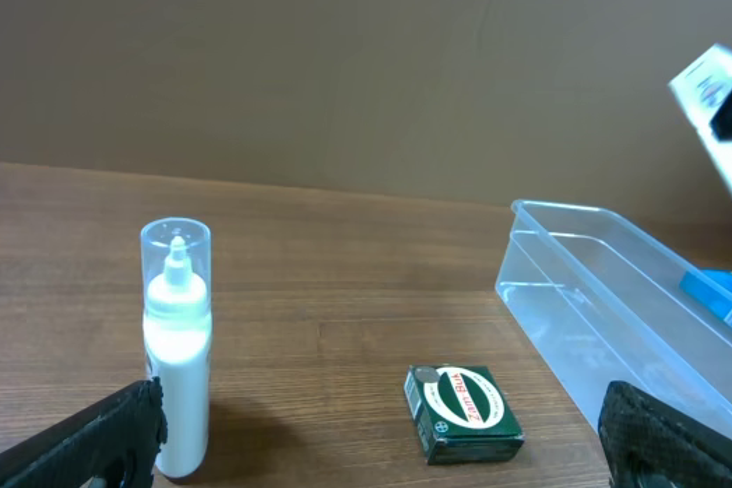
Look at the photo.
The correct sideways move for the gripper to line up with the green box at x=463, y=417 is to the right.
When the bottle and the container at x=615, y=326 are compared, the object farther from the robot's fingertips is the container.
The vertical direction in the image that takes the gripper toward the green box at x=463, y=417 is down.
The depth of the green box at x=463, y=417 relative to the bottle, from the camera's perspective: farther.
